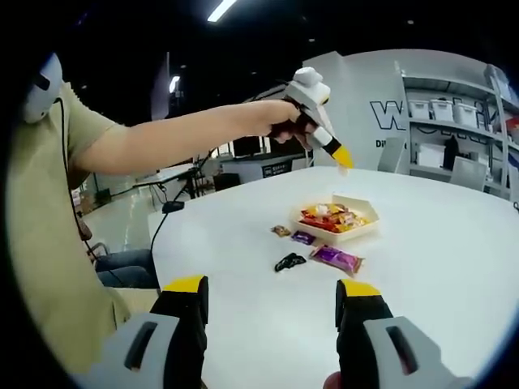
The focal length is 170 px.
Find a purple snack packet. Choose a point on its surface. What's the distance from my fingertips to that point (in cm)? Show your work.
Where the fingertips would meet: at (283, 272), depth: about 12.8 cm
Purple snack packet: at (300, 237), depth: about 32.5 cm
Ahead = object depth - fingertip depth = 32.5 - 12.8 = 19.7 cm
Right of the fingertips: about 5.0 cm
Down from the fingertips: about 1.2 cm
Straight-line distance = sqrt(ahead^2 + right^2 + down^2) = sqrt(19.7^2 + 5.0^2 + 1.2^2) = 20.4 cm
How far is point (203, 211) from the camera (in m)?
0.555
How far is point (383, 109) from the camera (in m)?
1.795
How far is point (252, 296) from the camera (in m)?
0.206
